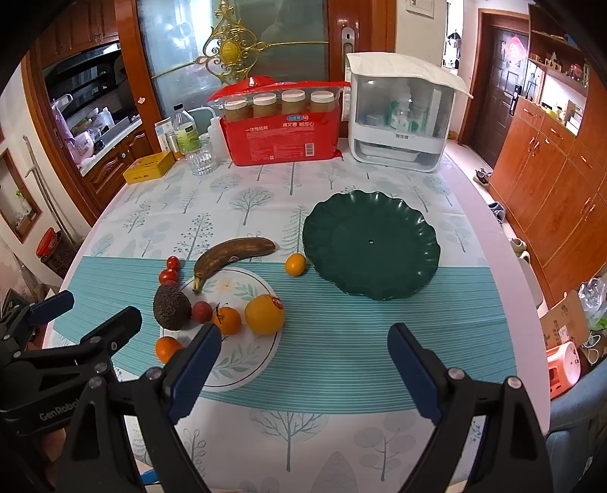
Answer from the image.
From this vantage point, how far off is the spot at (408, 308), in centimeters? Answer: 32.0 cm
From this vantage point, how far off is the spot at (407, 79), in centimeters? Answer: 36.0 cm
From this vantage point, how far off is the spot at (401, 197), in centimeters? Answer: 47.0 cm
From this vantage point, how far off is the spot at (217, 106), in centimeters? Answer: 42.9 cm
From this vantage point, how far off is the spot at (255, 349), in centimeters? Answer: 29.7 cm
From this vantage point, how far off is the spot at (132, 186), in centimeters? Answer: 59.9 cm
